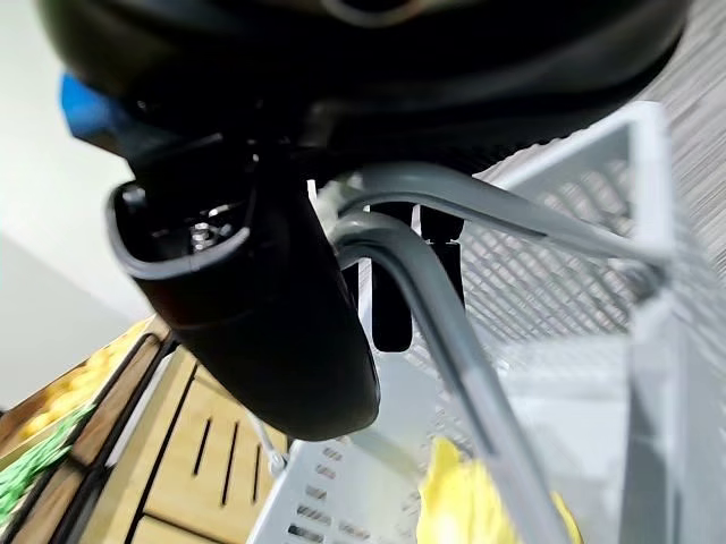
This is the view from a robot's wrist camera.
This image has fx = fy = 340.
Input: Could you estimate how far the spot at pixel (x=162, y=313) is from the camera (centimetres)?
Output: 5.3 cm
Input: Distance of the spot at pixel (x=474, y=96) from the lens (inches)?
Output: 2.0 in
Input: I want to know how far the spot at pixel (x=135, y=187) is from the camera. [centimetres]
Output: 5.4 cm
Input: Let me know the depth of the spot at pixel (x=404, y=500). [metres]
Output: 0.348 m
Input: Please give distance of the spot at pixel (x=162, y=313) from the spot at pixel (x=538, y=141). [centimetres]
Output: 7.1 cm
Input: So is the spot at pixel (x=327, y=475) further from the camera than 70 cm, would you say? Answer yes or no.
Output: no
